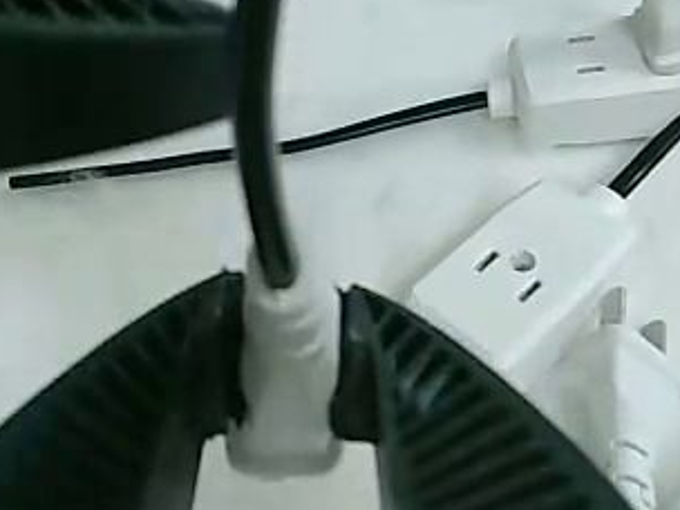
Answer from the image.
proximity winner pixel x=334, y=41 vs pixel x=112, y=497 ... pixel x=112, y=497
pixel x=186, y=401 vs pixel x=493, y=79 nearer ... pixel x=186, y=401
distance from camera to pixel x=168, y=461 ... 10.5 cm
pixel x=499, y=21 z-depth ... 29.5 cm
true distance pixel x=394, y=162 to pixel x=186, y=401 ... 16.2 cm
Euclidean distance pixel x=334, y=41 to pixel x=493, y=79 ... 4.9 cm
